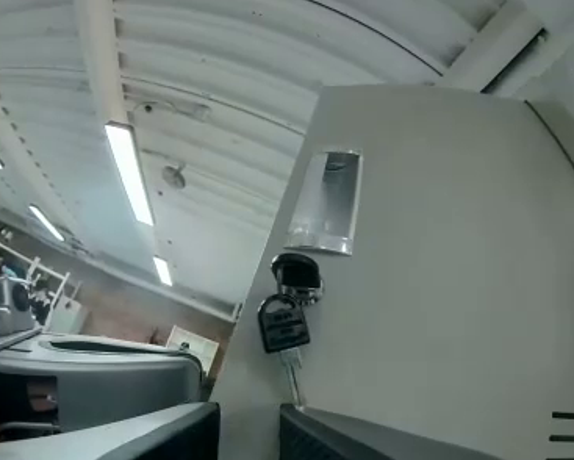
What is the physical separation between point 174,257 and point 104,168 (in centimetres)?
187.0

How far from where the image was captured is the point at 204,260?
11.168 feet

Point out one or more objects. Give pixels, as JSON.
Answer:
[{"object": "key", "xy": [283, 321]}]

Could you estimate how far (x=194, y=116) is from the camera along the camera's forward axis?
1.550 meters

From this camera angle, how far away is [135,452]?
0.038m

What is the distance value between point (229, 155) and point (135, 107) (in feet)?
2.653

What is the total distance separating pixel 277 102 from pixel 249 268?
2.320 m

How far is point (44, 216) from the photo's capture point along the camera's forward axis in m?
2.904

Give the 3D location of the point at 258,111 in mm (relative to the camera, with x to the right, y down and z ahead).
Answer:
(-158, -743, 1457)

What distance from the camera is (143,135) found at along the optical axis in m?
1.738

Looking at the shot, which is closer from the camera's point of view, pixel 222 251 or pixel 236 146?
pixel 236 146

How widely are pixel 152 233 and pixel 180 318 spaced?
2335 mm

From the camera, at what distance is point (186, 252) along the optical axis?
10.954 ft

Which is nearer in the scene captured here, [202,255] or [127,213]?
[127,213]

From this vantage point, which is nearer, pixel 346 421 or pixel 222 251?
pixel 346 421

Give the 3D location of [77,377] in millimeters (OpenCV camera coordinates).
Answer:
(-78, 51, 55)

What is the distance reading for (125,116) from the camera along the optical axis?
156.2 centimetres

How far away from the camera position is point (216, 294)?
4.612 m
